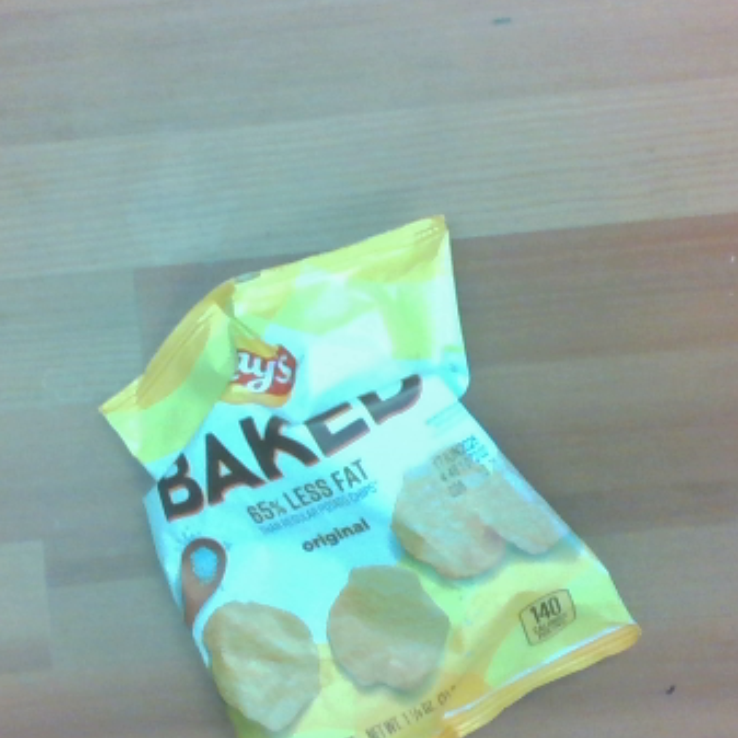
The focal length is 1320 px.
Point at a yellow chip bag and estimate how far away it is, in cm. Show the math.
Location: (379, 587)
Edges: (240, 279), (457, 736)
Apparent span = √((457 − 240)² + (736 − 279)²) = 506 px
Real span ≈ 16.4 cm
Distance = focal length × real span ÷ apparent span = 1320 × 16.4 ÷ 506 = 42.8 cm
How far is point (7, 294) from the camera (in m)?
0.470
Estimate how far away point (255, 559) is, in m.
0.434
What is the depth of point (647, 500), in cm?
46.2
